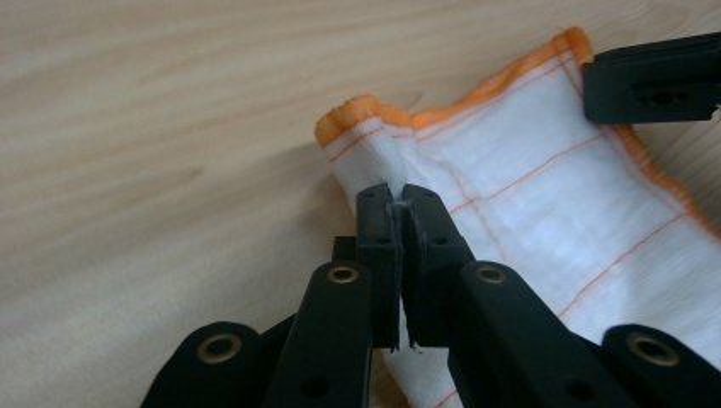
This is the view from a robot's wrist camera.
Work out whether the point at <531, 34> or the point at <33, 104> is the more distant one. point at <531, 34>
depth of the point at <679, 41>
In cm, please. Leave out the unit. 11.6
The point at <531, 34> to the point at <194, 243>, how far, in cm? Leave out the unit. 20.3
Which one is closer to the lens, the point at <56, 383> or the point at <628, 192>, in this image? point at <56, 383>
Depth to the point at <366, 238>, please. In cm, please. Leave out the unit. 7.9
